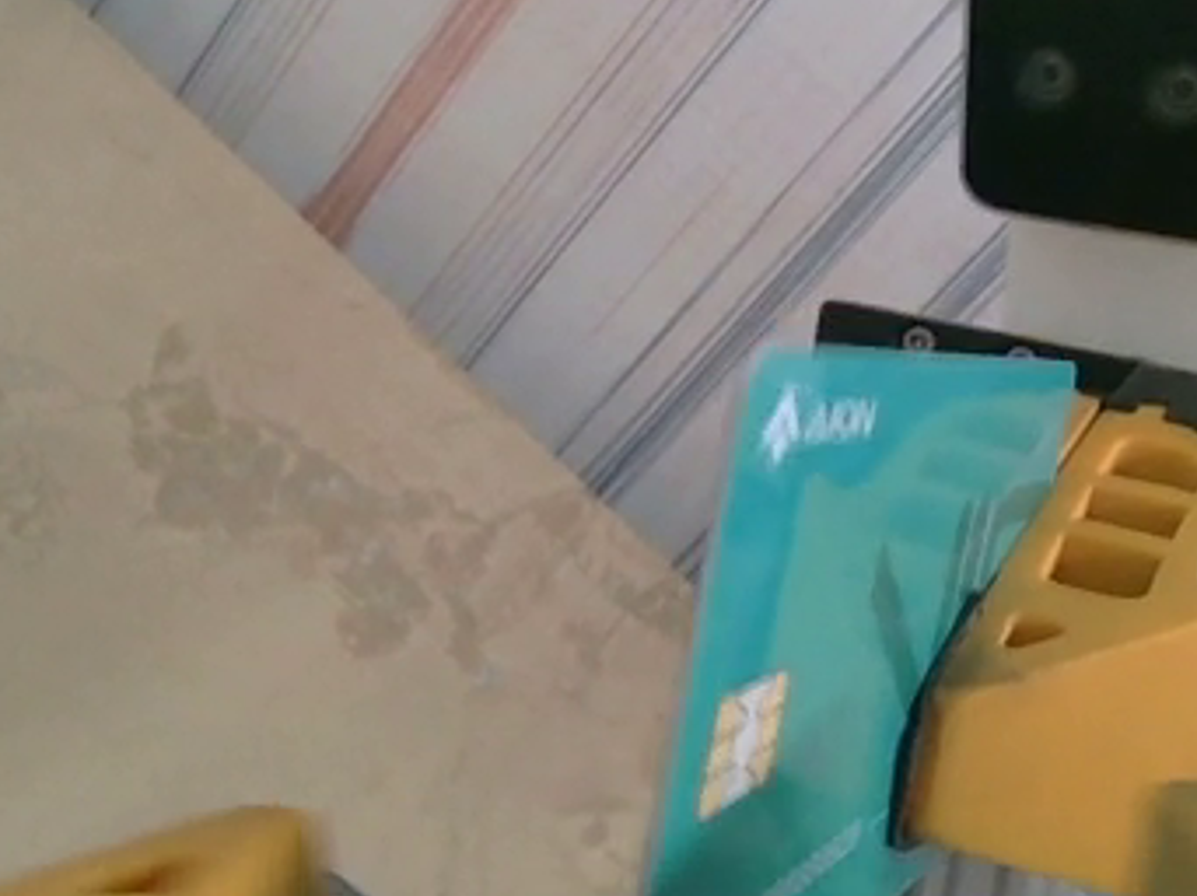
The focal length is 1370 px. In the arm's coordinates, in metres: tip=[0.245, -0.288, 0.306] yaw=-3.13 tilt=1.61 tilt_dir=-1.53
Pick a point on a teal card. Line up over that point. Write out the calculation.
Teal card: at (887, 474)
Where the gripper would land: (718, 849)
Error right in the picture: about -0.001 m
Error up in the picture: about 0.022 m
Picture right, in the arm's axes = (cos(yaw), sin(yaw)) = (cos(-3.13), sin(-3.13)) = (-1.000, -0.012)
Picture up, in the arm's axes = (-sin(yaw), cos(yaw)) = (0.012, -1.000)
Move = error right * picture right + error up * picture up = -0.001 * (-1.000, -0.012) + 0.022 * (0.012, -1.000) = (0.001, -0.022) m
Goal = tip + move = (0.245, -0.288) + (0.001, -0.022) = (0.246, -0.310) m
Length of the move = sqrt(0.001^2 + (-0.022)^2) = 0.022 m
Lined up before the move (within 0.02 m)? 0.022 >= 0.02, so no
